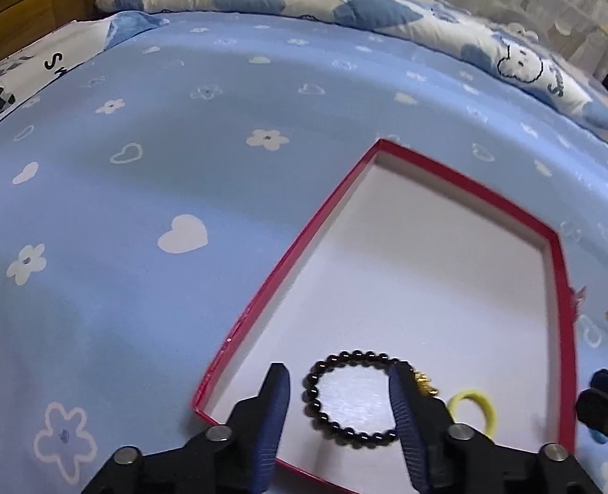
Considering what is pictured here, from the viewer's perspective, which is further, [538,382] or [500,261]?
[500,261]

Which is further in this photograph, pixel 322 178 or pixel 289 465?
pixel 322 178

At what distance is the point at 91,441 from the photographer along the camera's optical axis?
0.400 feet

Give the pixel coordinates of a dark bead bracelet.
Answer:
(360, 354)

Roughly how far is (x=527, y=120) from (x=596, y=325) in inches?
20.38

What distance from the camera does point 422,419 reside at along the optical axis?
77 millimetres

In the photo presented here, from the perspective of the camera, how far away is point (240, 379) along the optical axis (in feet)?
0.53

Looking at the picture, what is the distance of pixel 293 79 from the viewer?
43.5 cm

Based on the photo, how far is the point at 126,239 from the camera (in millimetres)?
216

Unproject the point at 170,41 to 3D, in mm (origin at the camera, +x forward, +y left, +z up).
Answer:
(553, 294, 448)

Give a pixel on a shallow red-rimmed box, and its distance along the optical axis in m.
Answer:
(281, 266), 0.182 m

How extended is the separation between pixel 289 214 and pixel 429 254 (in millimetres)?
115

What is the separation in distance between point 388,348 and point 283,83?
0.39m

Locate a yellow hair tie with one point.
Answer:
[479,397]

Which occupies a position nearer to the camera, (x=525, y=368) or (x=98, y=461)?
(x=98, y=461)

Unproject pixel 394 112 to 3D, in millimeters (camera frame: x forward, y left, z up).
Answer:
(407, -117, 187)

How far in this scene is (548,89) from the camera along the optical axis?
2.316 feet

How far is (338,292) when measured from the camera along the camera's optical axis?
0.682 ft

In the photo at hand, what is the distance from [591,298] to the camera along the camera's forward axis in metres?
0.24

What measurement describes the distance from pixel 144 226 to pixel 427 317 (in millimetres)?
216
